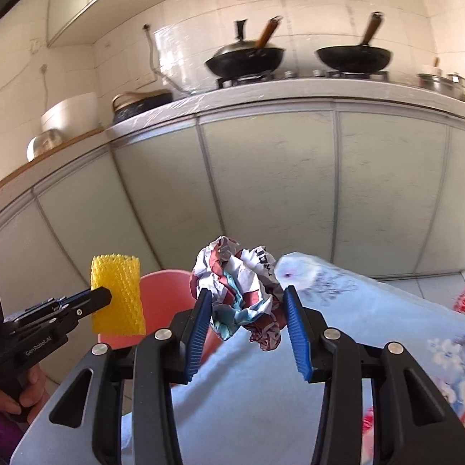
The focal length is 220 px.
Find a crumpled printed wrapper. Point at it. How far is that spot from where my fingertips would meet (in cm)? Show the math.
Where the fingertips would meet: at (248, 296), depth ~ 12.9 cm
Crumpled printed wrapper: at (237, 286), depth ~ 11.6 cm
Forward = object depth - fingertip depth = 11.6 - 12.9 = -1.3 cm
Right of the fingertips ~ -0.6 cm
Down from the fingertips ~ -1.0 cm
Straight-line distance = sqrt(forward**2 + right**2 + down**2) = sqrt((-1.3)**2 + (-0.6)**2 + (-1.0)**2) = 1.7 cm
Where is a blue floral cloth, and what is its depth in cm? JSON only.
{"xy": [407, 340], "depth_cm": 21.4}
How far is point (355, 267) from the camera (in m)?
0.792
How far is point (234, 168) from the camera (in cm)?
65.6
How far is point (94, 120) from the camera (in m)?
0.725
